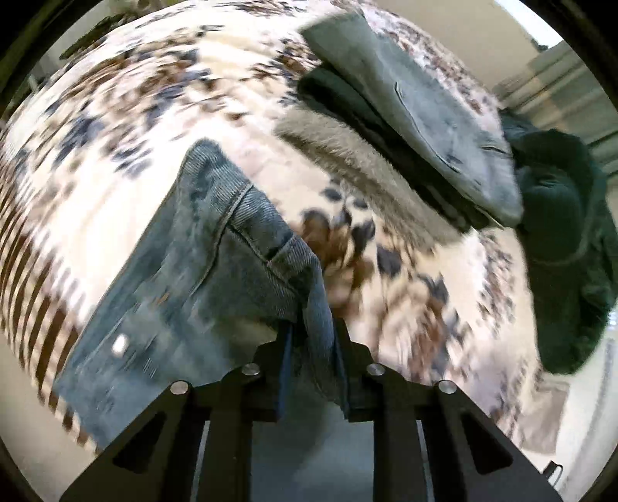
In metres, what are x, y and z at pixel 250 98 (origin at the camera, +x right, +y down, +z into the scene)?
(-0.099, -0.267, 0.311)

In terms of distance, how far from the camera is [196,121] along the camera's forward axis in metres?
0.276

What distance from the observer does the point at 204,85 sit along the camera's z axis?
0.970ft

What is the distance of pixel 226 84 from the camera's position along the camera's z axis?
0.308 m

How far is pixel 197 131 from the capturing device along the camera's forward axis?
0.893 feet

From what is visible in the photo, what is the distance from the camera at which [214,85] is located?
302 millimetres

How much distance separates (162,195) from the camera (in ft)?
0.774

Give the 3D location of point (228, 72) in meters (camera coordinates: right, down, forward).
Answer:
(-0.154, -0.352, 0.316)

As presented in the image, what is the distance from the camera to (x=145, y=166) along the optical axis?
237mm

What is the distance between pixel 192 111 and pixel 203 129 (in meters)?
0.049

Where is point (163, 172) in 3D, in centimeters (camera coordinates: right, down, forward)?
(-18.8, -11.4, 24.5)

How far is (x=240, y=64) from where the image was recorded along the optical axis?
1.079ft

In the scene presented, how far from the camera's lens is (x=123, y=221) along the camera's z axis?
0.697 feet
